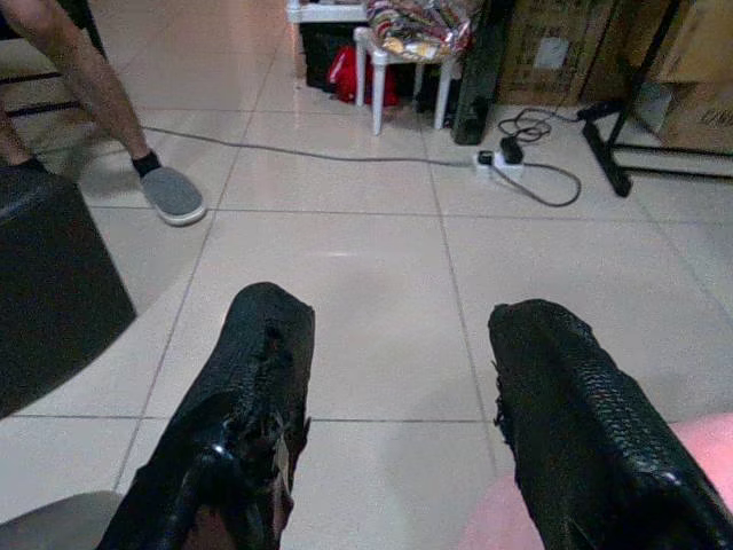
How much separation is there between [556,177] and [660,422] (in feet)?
4.42

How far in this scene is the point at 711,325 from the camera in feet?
3.08

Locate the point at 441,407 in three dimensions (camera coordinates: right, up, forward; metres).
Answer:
(0.126, -0.237, 0.801)

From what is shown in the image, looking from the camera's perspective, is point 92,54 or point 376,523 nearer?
point 376,523

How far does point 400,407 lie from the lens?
2.619 ft

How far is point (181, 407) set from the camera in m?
0.06

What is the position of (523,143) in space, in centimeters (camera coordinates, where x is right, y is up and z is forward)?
(47.3, 38.1, 141.5)

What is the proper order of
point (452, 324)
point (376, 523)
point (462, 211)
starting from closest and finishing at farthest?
point (376, 523), point (452, 324), point (462, 211)

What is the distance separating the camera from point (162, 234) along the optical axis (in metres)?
1.09

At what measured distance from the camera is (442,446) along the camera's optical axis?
0.75 meters

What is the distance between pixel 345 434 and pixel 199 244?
562 mm

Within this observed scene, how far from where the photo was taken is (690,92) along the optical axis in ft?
4.31

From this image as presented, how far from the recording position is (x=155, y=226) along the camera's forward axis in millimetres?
1107

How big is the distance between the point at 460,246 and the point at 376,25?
64.8 centimetres

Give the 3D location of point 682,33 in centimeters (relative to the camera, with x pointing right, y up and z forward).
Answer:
(81.0, 60.7, 120.8)

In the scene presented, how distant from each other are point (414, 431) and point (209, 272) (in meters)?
0.55

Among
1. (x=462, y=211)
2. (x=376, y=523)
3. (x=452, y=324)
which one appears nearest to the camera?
(x=376, y=523)

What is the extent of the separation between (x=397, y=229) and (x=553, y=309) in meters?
1.03

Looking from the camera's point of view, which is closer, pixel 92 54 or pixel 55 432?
pixel 55 432

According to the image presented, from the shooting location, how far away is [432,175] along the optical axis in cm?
127.5

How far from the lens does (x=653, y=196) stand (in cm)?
124.1

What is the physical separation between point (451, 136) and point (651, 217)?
0.59 metres

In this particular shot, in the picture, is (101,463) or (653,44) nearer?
(101,463)
